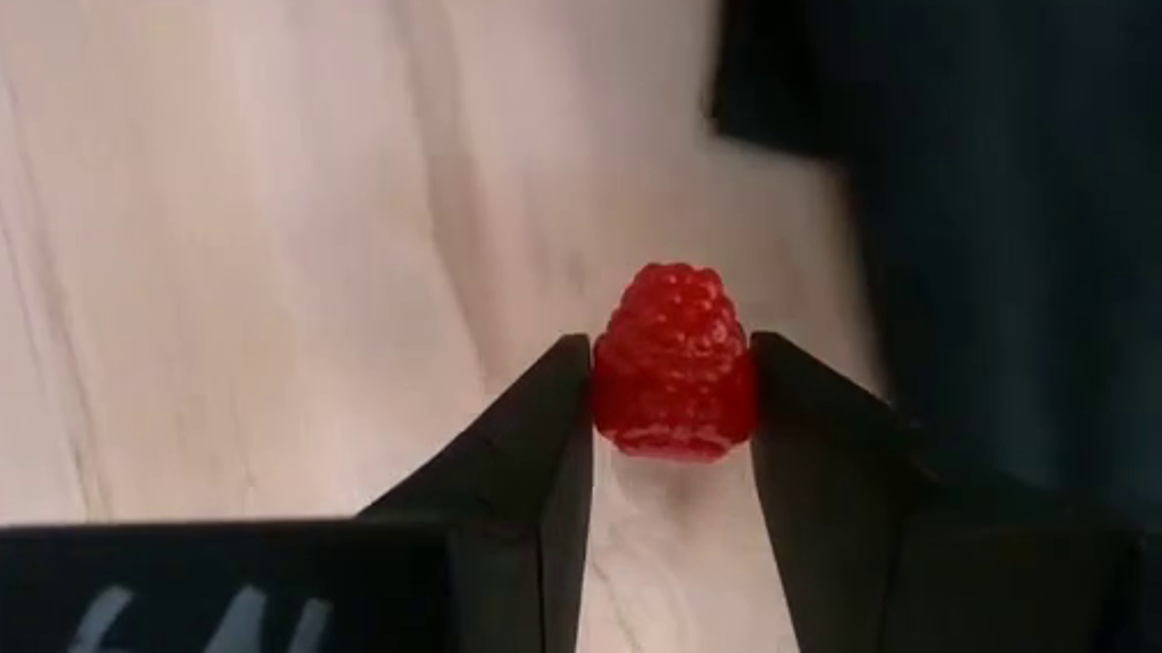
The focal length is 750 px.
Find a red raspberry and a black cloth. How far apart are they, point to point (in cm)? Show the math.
Red raspberry: pixel (672, 356), depth ≈ 9.6 cm
Black cloth: pixel (1024, 31), depth ≈ 12.9 cm
Offset in the image plane ≈ 8.2 cm
Depth offset = 12.9 - 9.6 = 3.3 cm
Distance = √(offset in the image plane² + depth offset²) = √(8.2² + 3.3²) = 8.8 cm
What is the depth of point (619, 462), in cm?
15.2
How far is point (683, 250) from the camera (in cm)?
15.1
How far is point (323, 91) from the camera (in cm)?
14.9
